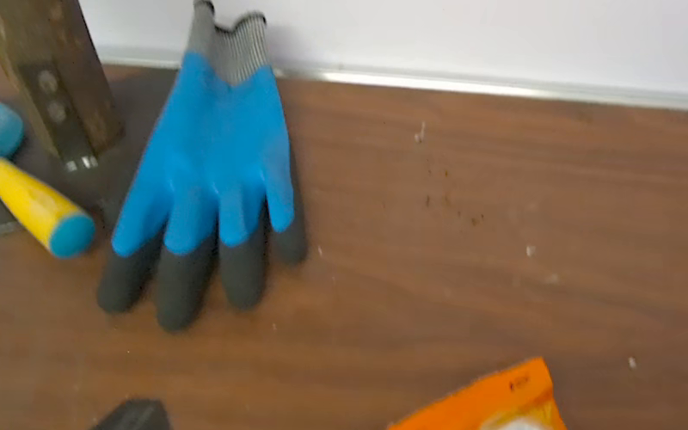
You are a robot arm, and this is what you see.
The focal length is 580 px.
Point x=598, y=247 vs point x=222, y=49: is the first one nearer the camera? Write 1 for yes and 0 for no.
Answer: 1
What's the depth of point x=525, y=32 in this frame in centimeters?
Answer: About 44.9cm from the camera.
Which of point x=27, y=32 and point x=267, y=105 is the camera farther from?
Answer: Point x=267, y=105 is further.
How far back from the lens is point x=294, y=325 in centimeters?
Answer: 34.3cm from the camera.
If I'm looking through this camera, how far away is point x=287, y=229 in centimeters?
Answer: 36.2cm or so.
